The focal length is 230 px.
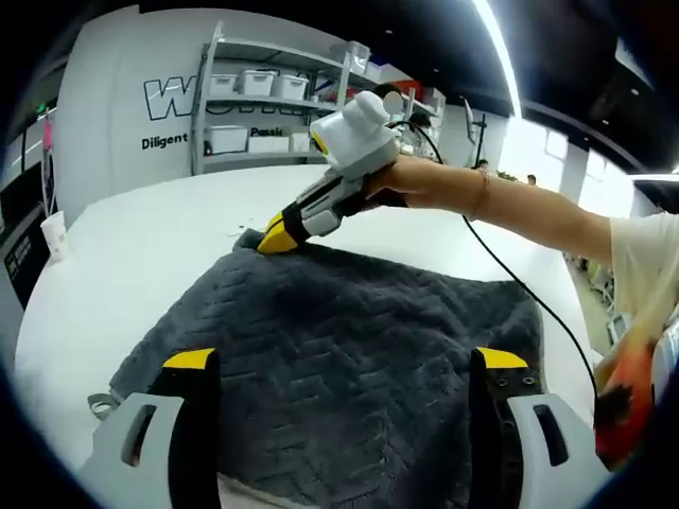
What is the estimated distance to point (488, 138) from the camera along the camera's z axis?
3955 mm

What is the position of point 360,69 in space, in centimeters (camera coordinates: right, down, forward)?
(20.2, -229.5, 208.5)

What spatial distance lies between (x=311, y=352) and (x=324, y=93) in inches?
127.55

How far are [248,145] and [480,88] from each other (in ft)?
15.693

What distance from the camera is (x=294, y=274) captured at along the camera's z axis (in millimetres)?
206

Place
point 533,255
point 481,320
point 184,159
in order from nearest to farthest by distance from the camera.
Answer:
point 481,320, point 533,255, point 184,159

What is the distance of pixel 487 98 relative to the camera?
3.442 meters

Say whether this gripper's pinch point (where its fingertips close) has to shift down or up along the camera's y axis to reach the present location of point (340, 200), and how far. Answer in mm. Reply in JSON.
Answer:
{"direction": "up", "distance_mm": 104}

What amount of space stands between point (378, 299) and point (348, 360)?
0.064 metres

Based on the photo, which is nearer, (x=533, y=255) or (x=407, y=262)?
(x=407, y=262)

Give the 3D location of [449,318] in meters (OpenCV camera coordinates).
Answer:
(0.100, 0.061, 0.192)

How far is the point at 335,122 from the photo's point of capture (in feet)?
0.589

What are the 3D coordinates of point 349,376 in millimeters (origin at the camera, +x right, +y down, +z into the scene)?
(4, 85, 140)

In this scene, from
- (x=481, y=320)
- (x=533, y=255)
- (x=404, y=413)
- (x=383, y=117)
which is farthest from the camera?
(x=533, y=255)

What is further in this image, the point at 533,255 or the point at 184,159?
the point at 184,159

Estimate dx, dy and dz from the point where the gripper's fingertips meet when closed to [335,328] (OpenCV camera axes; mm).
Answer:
(-4, 8, 48)

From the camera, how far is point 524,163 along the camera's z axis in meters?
3.566

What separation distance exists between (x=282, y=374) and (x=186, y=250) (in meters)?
0.239

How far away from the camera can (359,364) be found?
15.0cm

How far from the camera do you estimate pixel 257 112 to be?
2081mm

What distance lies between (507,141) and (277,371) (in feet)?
19.253

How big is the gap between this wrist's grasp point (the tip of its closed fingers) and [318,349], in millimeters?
41

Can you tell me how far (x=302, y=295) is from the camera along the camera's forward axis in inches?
7.40

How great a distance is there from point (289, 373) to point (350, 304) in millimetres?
79

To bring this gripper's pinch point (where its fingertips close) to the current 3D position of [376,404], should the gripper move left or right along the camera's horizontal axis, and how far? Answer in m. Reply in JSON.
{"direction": "right", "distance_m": 0.024}

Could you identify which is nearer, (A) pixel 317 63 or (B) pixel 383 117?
(B) pixel 383 117

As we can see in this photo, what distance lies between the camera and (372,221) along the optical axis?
446 millimetres
